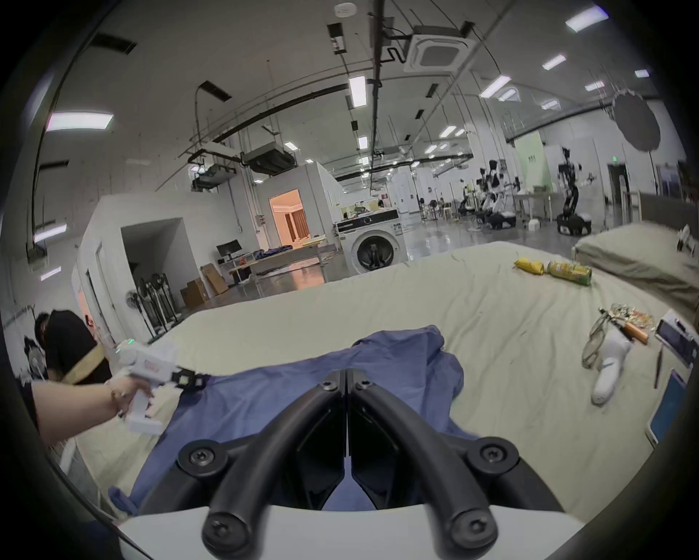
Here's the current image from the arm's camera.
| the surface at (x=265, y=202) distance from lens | 21.1ft. |
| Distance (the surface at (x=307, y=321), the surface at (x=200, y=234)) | 19.2ft. |
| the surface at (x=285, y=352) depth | 1.7ft. |
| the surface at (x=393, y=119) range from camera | 20.8ft. |
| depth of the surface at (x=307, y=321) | 2.1ft. |
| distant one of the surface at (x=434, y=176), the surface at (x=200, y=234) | The surface at (x=434, y=176). |
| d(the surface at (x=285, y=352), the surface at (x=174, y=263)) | 20.3ft. |
